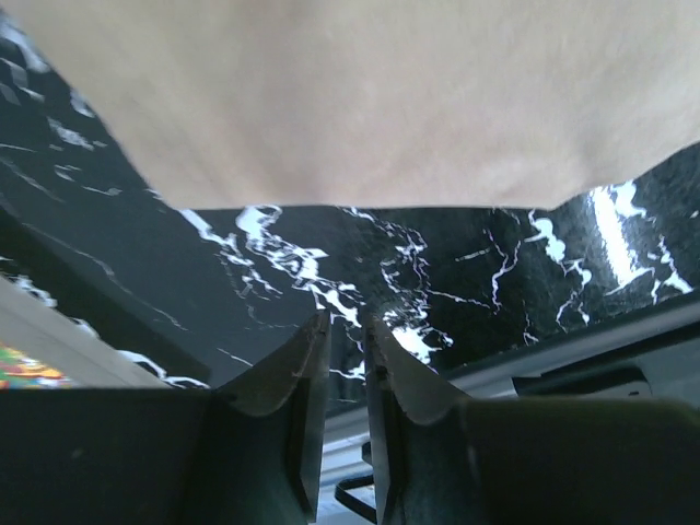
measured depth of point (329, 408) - 11.6 in
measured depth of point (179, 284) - 8.3 in
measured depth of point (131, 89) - 5.7 in
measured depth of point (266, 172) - 6.6 in
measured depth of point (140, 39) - 5.3 in
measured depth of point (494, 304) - 8.7 in
